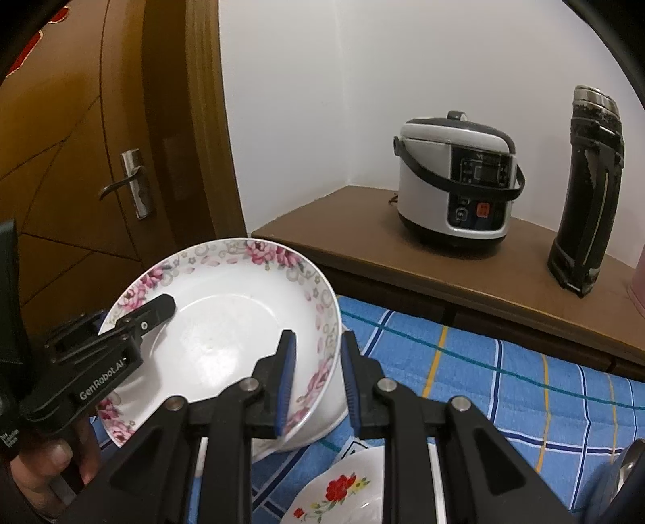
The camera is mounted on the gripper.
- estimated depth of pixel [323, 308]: 14.1 cm
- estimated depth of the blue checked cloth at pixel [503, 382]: 19.5 cm
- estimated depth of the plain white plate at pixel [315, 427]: 19.4 cm
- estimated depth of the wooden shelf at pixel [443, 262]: 32.6 cm
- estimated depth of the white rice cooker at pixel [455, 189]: 27.7 cm
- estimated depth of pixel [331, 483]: 13.4 cm
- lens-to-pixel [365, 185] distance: 69.6 cm
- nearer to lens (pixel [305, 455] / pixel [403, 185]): Pixel [305, 455]
